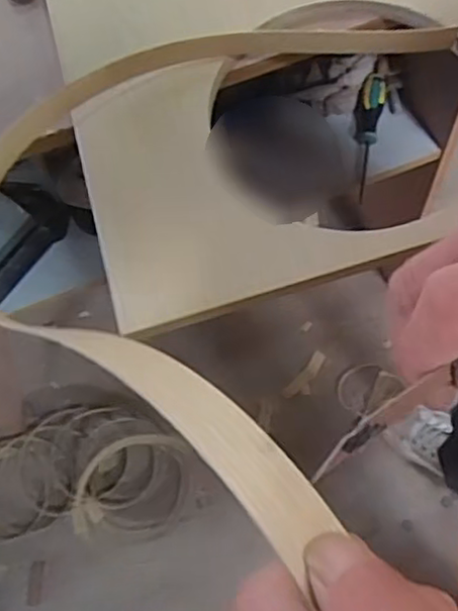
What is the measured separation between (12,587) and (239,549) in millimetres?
417

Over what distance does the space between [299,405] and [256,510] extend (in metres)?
1.175

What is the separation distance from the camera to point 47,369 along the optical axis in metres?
1.396

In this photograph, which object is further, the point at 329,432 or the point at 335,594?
the point at 329,432

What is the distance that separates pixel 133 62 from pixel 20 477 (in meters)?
1.026

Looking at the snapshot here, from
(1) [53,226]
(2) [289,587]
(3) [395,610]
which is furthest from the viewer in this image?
(1) [53,226]

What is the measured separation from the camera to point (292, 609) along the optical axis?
19.3 cm

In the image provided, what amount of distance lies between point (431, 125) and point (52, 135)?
66.2cm

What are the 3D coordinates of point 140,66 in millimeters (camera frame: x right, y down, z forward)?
(-71, -191, 520)

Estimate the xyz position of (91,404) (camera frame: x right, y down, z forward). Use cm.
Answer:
(-28.0, 19.8, 140.8)

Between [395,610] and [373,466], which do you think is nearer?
[395,610]

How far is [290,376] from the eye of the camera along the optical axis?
54.48 inches

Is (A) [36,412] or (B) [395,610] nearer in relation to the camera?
(B) [395,610]

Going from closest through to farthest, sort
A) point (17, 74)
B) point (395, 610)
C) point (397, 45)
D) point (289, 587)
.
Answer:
point (395, 610)
point (289, 587)
point (397, 45)
point (17, 74)

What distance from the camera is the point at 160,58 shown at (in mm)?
520

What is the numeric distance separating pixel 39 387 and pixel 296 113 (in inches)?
30.87

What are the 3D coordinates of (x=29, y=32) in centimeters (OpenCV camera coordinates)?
(-18.3, -25.0, 59.4)

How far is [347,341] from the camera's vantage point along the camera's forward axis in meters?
1.374

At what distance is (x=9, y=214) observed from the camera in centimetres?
95.9

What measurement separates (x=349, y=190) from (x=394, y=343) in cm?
49.7

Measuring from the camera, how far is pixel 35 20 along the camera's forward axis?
1.947 feet

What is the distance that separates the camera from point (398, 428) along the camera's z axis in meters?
1.312

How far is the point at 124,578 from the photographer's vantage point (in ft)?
4.215
